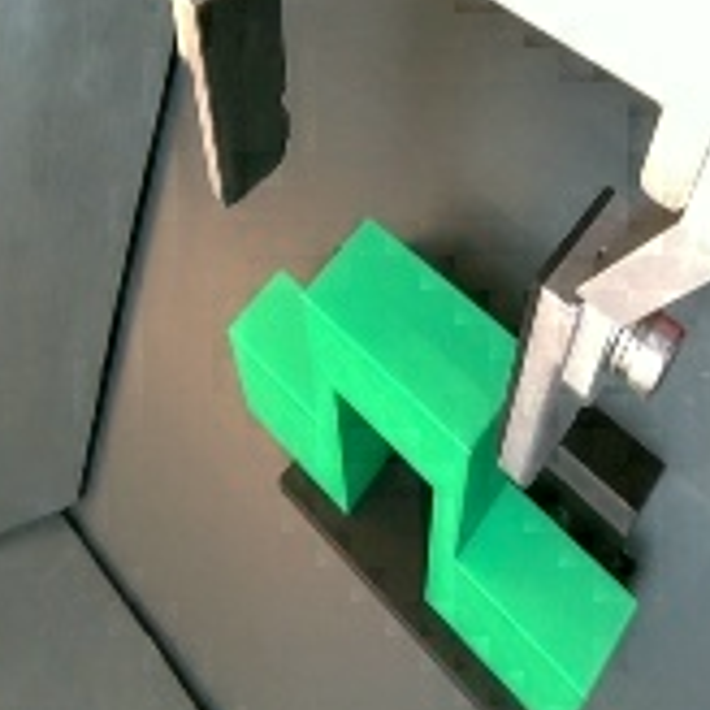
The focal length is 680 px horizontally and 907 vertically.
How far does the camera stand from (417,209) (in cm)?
28.1

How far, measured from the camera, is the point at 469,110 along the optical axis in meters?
0.27

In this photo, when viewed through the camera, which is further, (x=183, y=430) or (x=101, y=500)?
(x=101, y=500)

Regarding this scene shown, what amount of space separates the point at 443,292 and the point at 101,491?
29.7 centimetres

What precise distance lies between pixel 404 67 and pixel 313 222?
65mm

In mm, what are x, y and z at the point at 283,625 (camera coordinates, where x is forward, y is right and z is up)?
(340, -37, -105)

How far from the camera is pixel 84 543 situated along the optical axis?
0.43 m

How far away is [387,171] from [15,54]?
18.9cm

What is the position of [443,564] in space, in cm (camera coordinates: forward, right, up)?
(22.6, 3.0, -5.3)

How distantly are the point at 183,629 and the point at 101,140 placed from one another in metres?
0.21

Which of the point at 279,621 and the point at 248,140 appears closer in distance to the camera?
the point at 248,140

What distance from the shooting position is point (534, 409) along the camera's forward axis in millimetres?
120

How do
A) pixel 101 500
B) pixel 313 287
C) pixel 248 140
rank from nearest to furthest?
pixel 248 140 < pixel 313 287 < pixel 101 500

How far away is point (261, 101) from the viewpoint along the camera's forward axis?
15.9 centimetres

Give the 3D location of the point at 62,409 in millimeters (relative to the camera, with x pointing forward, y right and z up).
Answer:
(395, -173, -24)

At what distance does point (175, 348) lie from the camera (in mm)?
367

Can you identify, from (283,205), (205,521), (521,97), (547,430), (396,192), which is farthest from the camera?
(205,521)

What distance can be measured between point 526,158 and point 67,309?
0.26m

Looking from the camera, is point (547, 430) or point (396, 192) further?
point (396, 192)

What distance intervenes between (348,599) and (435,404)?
0.16 meters

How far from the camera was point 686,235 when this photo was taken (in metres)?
0.09

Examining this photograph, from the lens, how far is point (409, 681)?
302 millimetres

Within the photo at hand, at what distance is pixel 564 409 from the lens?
0.404ft
